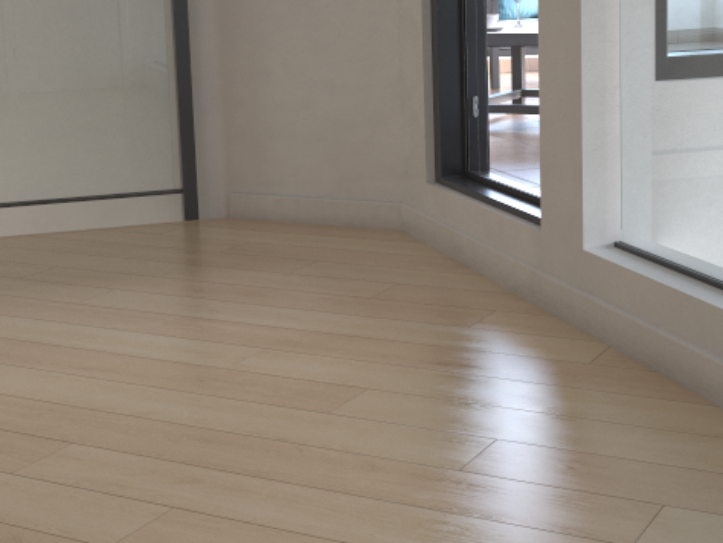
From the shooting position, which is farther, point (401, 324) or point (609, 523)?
point (401, 324)

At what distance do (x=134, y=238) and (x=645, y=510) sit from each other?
9.05 ft

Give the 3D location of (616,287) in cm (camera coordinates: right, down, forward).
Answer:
(60, 4, 321)

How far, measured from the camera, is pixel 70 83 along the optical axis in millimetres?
4798

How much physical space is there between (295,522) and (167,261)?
7.02 feet

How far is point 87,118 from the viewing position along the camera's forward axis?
191 inches

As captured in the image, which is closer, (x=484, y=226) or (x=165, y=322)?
(x=165, y=322)

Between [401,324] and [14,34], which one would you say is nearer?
[401,324]

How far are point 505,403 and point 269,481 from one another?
24.2 inches

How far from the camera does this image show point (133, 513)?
2.34 metres

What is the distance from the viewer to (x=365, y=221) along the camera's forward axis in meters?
4.76

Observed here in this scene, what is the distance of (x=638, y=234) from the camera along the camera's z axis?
10.8 feet

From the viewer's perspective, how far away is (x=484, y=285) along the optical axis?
3869 mm

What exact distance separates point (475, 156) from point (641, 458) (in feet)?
6.56

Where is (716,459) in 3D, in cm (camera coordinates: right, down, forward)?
(64, 34, 252)

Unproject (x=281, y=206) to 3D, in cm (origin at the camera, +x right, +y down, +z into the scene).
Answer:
(-29, -24, 491)

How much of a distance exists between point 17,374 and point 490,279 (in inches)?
56.2

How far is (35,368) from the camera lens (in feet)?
10.5

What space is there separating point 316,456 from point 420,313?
106cm

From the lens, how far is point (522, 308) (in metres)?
3.61

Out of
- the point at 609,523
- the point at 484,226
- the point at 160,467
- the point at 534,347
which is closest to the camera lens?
the point at 609,523

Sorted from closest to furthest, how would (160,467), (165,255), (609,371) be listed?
(160,467) < (609,371) < (165,255)

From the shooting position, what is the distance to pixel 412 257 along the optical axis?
4.27 m
